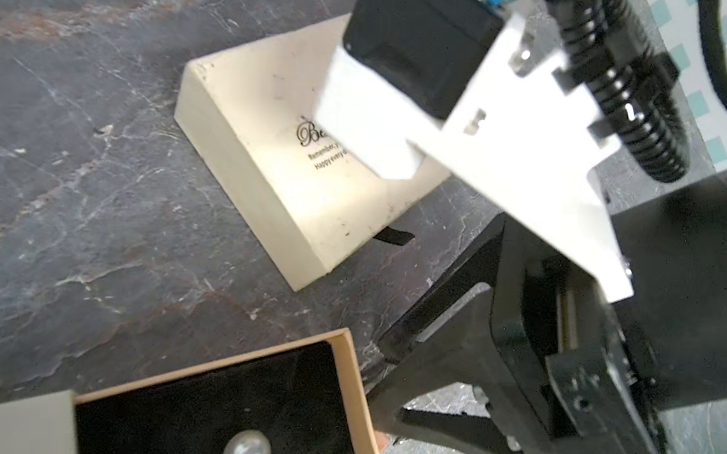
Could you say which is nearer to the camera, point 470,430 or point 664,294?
point 664,294

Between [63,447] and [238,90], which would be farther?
[238,90]

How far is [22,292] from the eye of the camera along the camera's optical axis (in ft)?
0.470

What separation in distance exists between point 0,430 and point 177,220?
0.264 feet

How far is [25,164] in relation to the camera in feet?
0.507

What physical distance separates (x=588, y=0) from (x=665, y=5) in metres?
0.576

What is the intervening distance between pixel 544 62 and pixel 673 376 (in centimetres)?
8.1

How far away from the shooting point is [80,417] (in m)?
0.120

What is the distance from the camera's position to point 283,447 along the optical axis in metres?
0.143

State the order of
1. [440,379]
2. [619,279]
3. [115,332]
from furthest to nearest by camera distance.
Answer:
[115,332]
[440,379]
[619,279]

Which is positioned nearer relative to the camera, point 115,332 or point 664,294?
point 664,294

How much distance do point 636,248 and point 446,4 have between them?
0.248 ft

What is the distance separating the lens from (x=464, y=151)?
0.101 m

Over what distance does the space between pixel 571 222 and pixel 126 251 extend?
14.4cm

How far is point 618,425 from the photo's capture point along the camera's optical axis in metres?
0.082

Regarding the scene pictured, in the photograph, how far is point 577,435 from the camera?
88mm

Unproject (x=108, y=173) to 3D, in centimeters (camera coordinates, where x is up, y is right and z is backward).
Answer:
(1.6, -8.7, -16.4)

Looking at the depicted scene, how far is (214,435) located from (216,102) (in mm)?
100

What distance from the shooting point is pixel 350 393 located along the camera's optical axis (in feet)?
0.498

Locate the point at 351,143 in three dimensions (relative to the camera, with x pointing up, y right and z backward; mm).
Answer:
(19, -2, -111)

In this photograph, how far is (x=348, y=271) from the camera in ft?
0.642

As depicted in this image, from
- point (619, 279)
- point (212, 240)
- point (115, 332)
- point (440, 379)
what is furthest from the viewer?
point (212, 240)

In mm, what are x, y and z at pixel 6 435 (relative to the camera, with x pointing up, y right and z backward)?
(-44, -78, -104)
